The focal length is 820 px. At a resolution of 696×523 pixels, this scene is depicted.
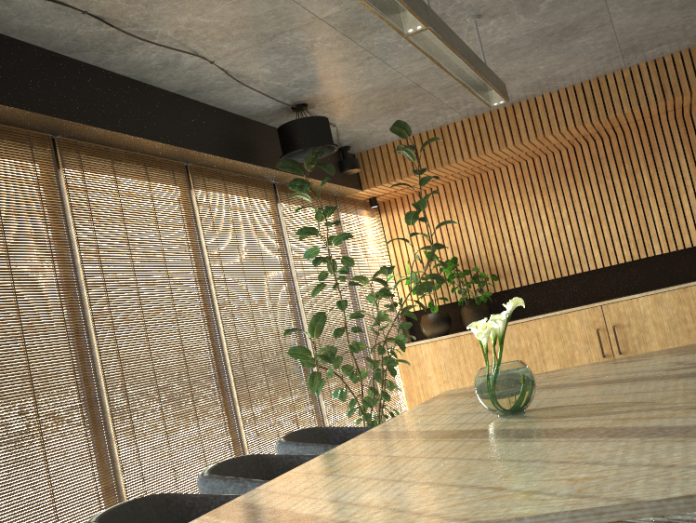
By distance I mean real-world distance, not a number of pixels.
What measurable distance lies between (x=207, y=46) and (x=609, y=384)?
10.6 ft

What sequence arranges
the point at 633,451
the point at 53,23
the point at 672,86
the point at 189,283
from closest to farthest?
the point at 633,451
the point at 53,23
the point at 189,283
the point at 672,86

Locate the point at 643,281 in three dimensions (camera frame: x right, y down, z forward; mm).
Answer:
(3377, 229, 9410)

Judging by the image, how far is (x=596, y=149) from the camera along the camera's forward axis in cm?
942

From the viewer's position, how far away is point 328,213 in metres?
7.26

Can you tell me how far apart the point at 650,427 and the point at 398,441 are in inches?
54.0

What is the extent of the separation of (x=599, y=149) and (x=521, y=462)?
24.1 ft

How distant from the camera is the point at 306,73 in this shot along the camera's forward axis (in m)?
6.30

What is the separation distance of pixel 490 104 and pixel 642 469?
413 cm

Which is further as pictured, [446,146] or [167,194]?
[446,146]

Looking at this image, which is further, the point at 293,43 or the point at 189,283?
the point at 189,283

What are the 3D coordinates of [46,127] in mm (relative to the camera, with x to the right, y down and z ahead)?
(-1794, -794, 4924)

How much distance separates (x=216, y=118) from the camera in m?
6.56

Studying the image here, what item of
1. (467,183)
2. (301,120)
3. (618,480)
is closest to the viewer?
(618,480)

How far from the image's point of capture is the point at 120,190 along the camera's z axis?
5.59 meters

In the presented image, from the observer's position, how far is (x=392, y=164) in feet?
30.0

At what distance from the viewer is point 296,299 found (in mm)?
7661

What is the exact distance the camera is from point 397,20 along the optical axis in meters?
3.97

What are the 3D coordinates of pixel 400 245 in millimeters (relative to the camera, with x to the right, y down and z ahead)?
(654, -204, 10368)

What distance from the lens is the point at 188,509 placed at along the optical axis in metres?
3.92

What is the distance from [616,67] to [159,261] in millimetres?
4980

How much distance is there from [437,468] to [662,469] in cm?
94

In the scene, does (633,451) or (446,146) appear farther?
(446,146)
